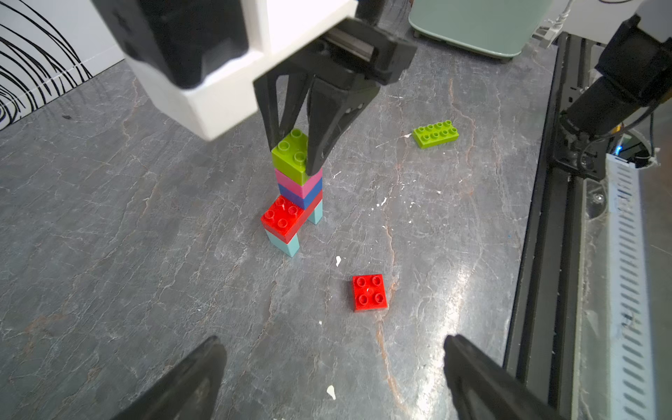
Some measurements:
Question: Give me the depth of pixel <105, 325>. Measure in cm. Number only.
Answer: 23.3

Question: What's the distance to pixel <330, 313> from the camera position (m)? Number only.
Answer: 0.246

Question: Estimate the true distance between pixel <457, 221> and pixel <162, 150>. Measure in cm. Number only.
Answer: 41.7

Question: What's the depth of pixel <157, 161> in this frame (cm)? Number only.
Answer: 32.7

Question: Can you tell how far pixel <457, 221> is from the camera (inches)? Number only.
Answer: 11.9

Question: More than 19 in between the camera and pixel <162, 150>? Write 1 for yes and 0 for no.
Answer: 0

